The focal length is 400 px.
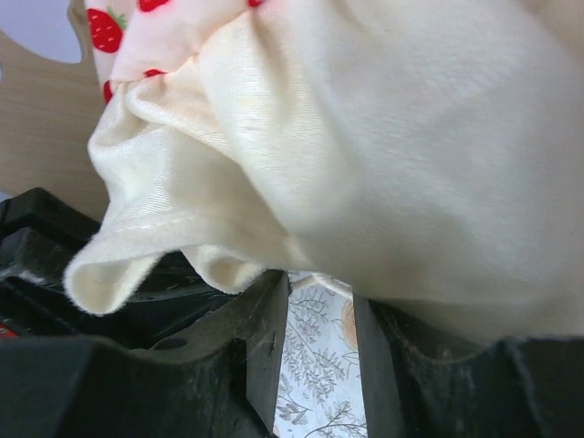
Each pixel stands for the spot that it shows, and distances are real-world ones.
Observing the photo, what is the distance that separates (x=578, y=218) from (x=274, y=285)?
0.258 ft

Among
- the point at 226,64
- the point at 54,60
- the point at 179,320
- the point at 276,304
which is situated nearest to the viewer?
the point at 226,64

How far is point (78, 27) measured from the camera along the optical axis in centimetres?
21.1

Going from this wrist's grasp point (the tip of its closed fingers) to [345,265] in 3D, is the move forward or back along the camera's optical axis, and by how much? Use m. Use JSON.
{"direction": "back", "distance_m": 0.060}

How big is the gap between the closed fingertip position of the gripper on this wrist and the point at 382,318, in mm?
61

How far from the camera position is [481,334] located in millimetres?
81

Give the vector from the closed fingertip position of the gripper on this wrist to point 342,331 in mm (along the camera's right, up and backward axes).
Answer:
(24, -58, -120)

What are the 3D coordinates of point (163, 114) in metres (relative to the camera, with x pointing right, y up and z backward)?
(-0.034, 0.028, -0.107)

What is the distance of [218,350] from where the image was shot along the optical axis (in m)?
0.069

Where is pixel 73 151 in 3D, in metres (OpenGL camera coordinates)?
(-0.113, 0.035, -0.213)

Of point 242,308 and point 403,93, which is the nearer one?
point 403,93

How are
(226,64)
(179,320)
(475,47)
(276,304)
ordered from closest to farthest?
(475,47)
(226,64)
(276,304)
(179,320)

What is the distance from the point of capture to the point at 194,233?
0.094 metres

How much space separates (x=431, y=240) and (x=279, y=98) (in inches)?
1.62

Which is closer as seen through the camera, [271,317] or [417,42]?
[417,42]

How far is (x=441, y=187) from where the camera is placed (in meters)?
0.069

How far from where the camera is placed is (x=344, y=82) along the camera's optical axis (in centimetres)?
7.0

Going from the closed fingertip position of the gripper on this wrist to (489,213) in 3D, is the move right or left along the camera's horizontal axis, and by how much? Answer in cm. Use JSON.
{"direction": "right", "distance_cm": 2.5}

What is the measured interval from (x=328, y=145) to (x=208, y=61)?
0.036 metres

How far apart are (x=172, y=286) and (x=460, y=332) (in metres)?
0.130

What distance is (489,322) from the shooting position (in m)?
0.079

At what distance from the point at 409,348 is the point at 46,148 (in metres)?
0.207

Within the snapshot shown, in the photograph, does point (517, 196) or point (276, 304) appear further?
point (276, 304)

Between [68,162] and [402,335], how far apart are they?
20.0 centimetres

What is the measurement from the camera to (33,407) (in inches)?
1.25

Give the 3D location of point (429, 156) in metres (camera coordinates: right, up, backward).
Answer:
(0.024, 0.011, -0.069)

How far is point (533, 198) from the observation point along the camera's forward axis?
68 millimetres
